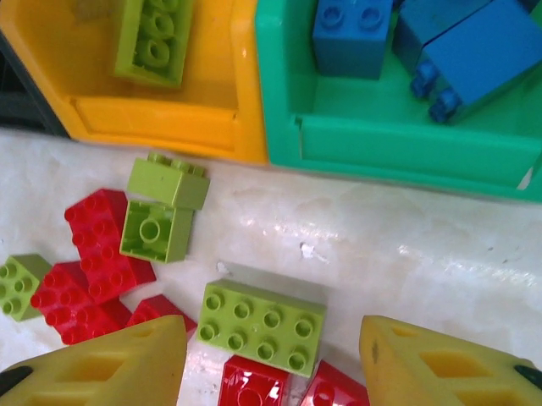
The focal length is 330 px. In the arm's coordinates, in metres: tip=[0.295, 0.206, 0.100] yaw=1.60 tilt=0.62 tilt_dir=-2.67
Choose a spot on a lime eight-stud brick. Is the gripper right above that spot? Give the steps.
Lime eight-stud brick: at (272, 329)
Where the gripper would land: (321, 288)
Offset right in the picture ≈ -0.022 m
Offset up in the picture ≈ -0.017 m
Picture right, in the arm's axes = (cos(yaw), sin(yaw)) = (cos(1.60), sin(1.60)) = (-0.029, 1.000)
Picture up, in the arm's axes = (-sin(yaw), cos(yaw)) = (-1.000, -0.029)
Move = offset right × picture right + offset up × picture up = -0.022 × (-0.029, 1.000) + (-0.017) × (-1.000, -0.029) = (0.018, -0.022) m
Target = tip + move = (0.295, 0.206) + (0.018, -0.022) = (0.313, 0.184) m
Distance to move = √(0.018² + (-0.022)²) = 0.028 m
Lined up (within 0.02 m)? 0.028 ≥ 0.02, so no
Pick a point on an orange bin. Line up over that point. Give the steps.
Orange bin: at (212, 117)
Where the gripper would land: (321, 288)
Offset right in the picture ≈ -0.043 m
Offset up in the picture ≈ 0.083 m
Picture right, in the arm's axes = (cos(yaw), sin(yaw)) = (cos(1.60), sin(1.60)) = (-0.029, 1.000)
Picture up, in the arm's axes = (-sin(yaw), cos(yaw)) = (-1.000, -0.029)
Move = offset right × picture right + offset up × picture up = -0.043 × (-0.029, 1.000) + 0.083 × (-1.000, -0.029) = (-0.082, -0.045) m
Target = tip + move = (0.295, 0.206) + (-0.082, -0.045) = (0.213, 0.161) m
Distance to move = √((-0.082)² + (-0.045)²) = 0.094 m
Lined up to begin with (within 0.02 m)? 0.094 ≥ 0.02, so no
